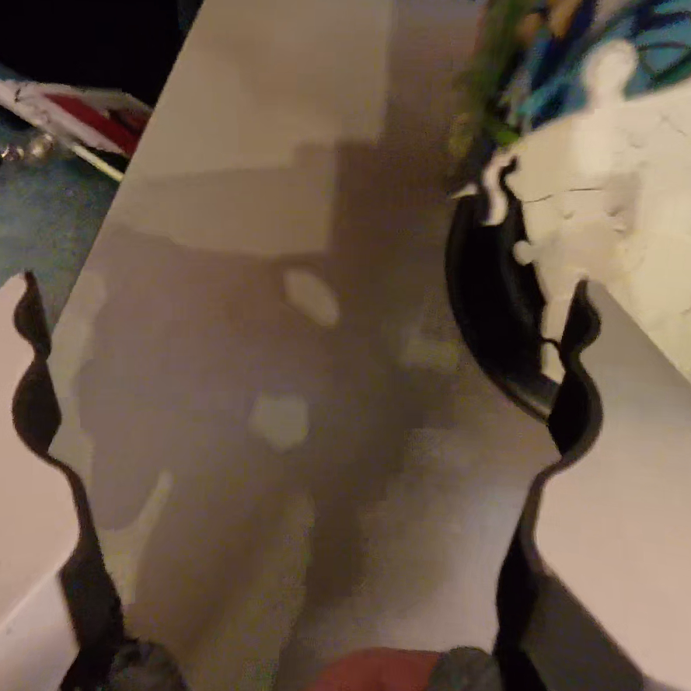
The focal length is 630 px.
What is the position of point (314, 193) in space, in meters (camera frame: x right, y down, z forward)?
(-0.009, -0.041, 0.166)

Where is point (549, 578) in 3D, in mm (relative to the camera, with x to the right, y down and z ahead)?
(22, 25, 71)

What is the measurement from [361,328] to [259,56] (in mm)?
81

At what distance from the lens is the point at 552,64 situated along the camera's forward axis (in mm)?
81

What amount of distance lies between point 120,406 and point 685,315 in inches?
4.64

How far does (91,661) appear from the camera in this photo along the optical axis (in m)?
0.13

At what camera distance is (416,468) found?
158 mm

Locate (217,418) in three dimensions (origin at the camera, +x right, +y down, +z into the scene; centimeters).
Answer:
(-3.2, 1.8, 15.1)

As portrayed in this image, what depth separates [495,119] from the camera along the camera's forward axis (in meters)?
0.09

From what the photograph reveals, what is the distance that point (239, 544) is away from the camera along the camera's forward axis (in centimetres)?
14.7

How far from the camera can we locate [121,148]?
0.22 m

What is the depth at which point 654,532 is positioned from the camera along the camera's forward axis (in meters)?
0.08

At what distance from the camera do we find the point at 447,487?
0.521ft

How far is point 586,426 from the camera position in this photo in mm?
96
